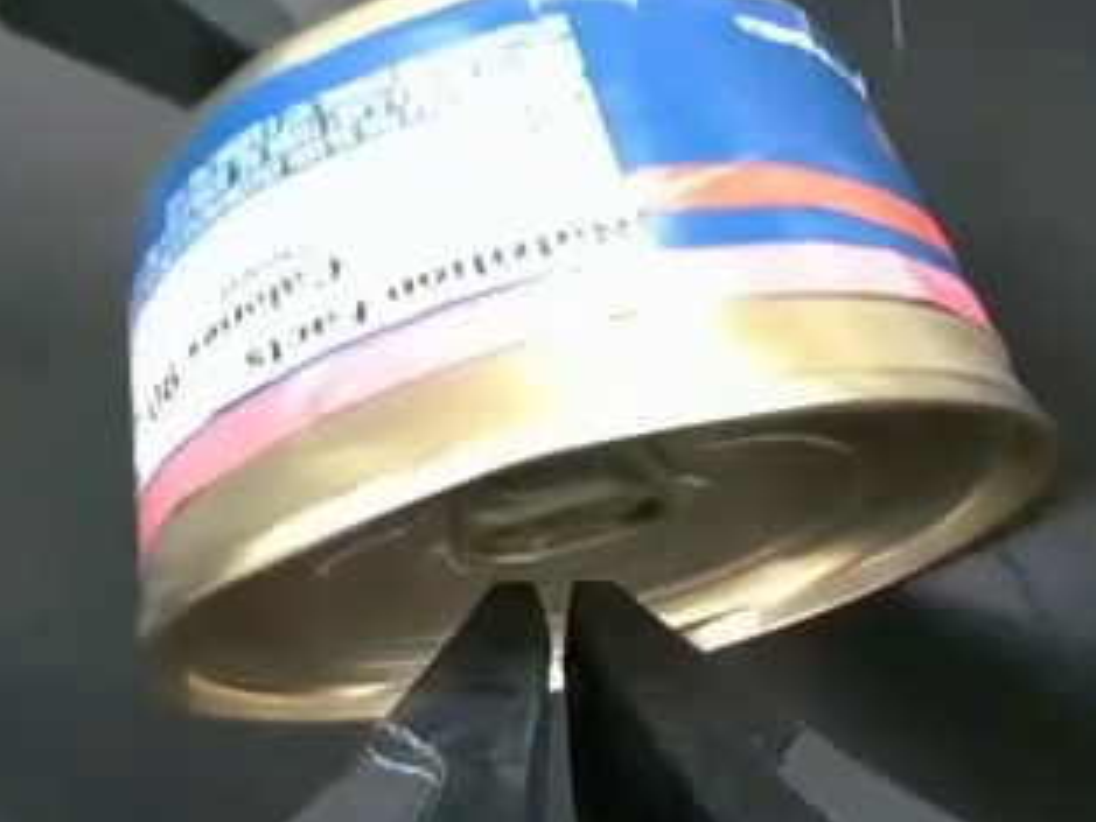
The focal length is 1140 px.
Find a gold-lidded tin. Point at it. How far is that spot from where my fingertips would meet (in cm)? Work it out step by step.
Where the fingertips would meet: at (575, 640), depth ≈ 10.9 cm
Gold-lidded tin: at (565, 337), depth ≈ 7.6 cm
Ahead = object depth - fingertip depth = 7.6 - 10.9 = -3.3 cm
Right of the fingertips ≈ -0.4 cm
Down from the fingertips ≈ -2.6 cm
Total distance = √(ahead² + right² + down²) = √((-3.3)² + (-0.4)² + (-2.6)²) = 4.2 cm
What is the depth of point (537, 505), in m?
0.099
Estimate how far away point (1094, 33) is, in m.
0.130
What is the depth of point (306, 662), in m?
0.112
